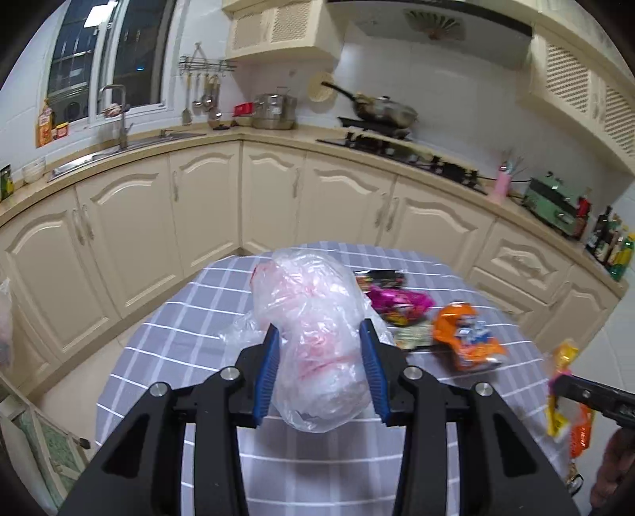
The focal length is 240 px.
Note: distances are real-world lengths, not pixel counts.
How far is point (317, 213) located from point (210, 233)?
0.60 meters

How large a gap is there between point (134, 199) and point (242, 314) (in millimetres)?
878

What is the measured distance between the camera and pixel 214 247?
1281 millimetres

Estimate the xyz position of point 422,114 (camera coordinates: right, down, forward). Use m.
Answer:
(0.566, -0.830, 1.080)

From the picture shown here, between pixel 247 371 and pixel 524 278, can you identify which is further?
pixel 524 278

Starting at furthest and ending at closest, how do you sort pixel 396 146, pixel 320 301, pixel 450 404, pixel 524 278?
pixel 396 146 > pixel 524 278 > pixel 320 301 > pixel 450 404

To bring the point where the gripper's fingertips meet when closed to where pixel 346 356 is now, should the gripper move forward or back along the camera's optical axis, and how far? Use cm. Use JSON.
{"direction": "back", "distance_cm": 2.0}

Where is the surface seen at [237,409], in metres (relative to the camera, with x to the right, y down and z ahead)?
(-0.025, 0.044, 0.061)

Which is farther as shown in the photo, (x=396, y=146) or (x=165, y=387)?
(x=396, y=146)

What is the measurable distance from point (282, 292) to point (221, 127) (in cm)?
157.9

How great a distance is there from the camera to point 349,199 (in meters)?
0.97

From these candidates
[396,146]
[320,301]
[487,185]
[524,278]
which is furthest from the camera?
[487,185]

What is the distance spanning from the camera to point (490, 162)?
39.08 inches

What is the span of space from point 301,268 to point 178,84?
172.5 cm

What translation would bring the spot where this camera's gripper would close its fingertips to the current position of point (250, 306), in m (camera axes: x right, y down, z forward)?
(-0.081, 0.014, 0.147)

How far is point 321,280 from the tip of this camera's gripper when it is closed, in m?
0.03

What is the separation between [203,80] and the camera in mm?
1174

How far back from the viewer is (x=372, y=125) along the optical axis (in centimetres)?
91.9

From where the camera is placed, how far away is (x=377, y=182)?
874 millimetres

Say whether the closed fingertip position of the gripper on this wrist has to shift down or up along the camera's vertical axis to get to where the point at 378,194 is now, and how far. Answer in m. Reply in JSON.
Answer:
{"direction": "up", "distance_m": 0.305}

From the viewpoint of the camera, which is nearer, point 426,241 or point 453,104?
point 426,241

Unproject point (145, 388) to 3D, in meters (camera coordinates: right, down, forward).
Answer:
(-0.163, 0.116, 0.163)

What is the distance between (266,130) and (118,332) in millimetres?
1406

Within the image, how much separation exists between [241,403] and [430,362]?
0.24m

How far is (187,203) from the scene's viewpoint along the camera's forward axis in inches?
39.42

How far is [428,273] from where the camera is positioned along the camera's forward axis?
0.38m

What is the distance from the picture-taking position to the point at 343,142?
1.03 meters
